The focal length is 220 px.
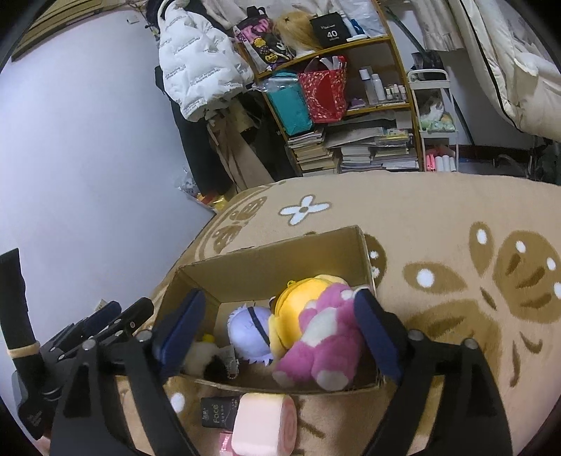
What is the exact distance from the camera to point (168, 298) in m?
0.25

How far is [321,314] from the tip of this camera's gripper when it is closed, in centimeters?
6.4

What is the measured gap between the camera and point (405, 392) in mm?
43

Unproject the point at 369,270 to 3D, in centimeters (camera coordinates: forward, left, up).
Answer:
(15.9, -7.1, -3.0)

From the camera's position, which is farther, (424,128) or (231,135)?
(231,135)

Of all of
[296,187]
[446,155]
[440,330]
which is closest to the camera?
[440,330]

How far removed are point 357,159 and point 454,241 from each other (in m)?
0.89

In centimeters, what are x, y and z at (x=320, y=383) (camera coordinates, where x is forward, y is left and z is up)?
(11.0, -2.5, -9.5)

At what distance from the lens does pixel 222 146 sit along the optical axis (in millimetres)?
1046

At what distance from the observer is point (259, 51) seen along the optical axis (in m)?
0.74

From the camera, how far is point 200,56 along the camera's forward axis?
62.8 centimetres

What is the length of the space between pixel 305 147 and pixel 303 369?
1071 millimetres

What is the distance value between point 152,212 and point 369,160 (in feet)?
3.99

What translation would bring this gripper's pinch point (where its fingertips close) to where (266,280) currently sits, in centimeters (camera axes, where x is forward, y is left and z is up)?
(13.9, 1.8, -2.4)

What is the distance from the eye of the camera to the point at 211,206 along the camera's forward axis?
1.25m

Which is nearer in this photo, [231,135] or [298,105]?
[298,105]

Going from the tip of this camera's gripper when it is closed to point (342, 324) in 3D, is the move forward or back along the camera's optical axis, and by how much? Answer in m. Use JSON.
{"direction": "forward", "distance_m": 0.020}

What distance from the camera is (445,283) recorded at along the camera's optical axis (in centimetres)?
20.8

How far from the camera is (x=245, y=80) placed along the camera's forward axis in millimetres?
784

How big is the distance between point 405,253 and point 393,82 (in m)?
1.03

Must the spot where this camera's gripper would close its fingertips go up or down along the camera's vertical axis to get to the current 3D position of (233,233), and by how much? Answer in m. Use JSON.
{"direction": "up", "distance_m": 0.034}

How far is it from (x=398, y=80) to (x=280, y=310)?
1.19 metres

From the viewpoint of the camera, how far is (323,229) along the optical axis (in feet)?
1.22

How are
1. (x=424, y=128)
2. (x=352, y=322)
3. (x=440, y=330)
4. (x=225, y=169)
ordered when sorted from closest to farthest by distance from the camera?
1. (x=352, y=322)
2. (x=440, y=330)
3. (x=424, y=128)
4. (x=225, y=169)

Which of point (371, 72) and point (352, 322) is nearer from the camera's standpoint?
point (352, 322)

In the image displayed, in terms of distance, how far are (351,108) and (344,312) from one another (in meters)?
0.99

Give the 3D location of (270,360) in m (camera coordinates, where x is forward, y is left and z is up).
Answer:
(0.232, 0.012, -0.157)
